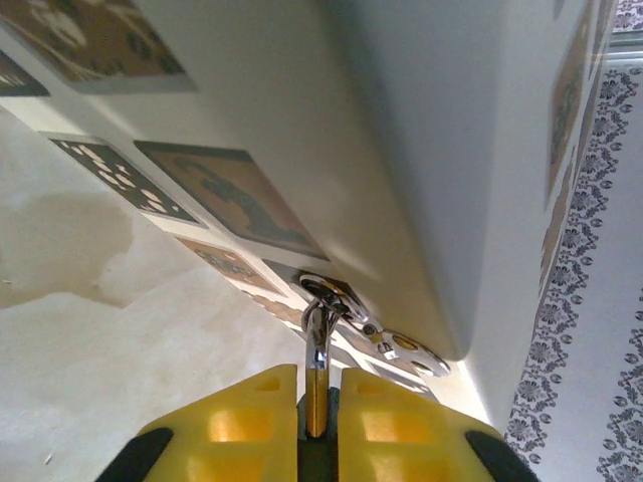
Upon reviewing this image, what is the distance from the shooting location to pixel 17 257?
8.2 cm

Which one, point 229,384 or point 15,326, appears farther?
point 229,384

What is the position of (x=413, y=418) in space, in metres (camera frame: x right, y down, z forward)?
(0.018, 0.032, 0.072)

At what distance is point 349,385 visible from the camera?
8.1 centimetres

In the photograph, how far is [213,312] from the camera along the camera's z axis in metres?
0.131

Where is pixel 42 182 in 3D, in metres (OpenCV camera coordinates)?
(-0.058, -0.013, 0.083)

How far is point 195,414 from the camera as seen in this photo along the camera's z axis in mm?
69

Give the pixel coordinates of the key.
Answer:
(315, 346)

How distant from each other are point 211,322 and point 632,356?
0.627m

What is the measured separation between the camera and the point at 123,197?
97 millimetres

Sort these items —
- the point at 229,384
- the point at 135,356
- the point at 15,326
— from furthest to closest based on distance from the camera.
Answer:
the point at 229,384
the point at 135,356
the point at 15,326

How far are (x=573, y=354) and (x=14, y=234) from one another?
2.207 feet

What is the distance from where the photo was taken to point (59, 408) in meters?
0.096

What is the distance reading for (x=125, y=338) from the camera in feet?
0.350

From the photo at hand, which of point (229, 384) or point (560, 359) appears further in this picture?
point (560, 359)

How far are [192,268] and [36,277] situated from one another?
0.137 ft

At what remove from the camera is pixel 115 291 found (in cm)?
10.2

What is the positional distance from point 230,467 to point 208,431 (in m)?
0.011
